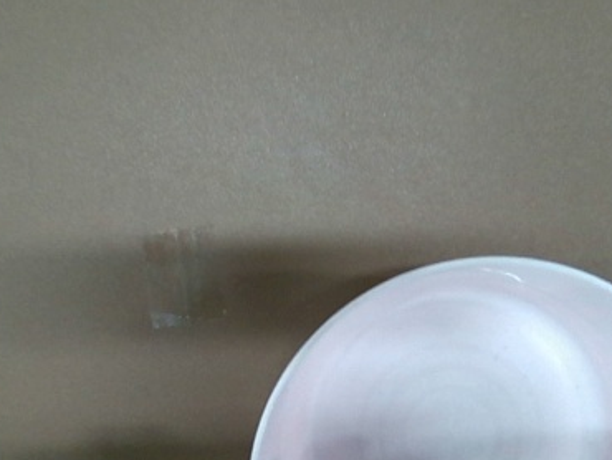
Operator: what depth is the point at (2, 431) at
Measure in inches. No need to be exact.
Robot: 8 in
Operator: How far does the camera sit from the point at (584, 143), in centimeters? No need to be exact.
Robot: 20 cm
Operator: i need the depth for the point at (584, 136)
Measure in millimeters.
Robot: 199 mm
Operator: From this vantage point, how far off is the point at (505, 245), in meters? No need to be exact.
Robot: 0.20 m
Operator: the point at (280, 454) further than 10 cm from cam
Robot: Yes
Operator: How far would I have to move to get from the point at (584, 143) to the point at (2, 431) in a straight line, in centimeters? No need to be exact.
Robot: 20 cm
